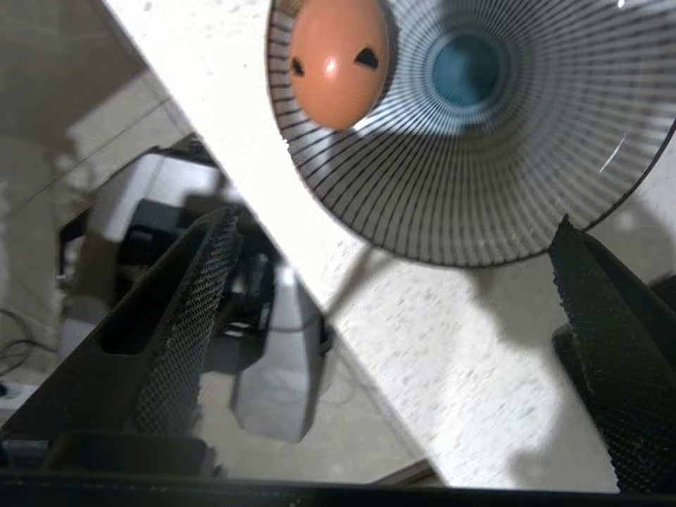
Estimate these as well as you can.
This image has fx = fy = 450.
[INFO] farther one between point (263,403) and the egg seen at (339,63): Point (263,403)
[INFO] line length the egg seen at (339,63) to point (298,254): 11 cm
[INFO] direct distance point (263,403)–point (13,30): 96 cm
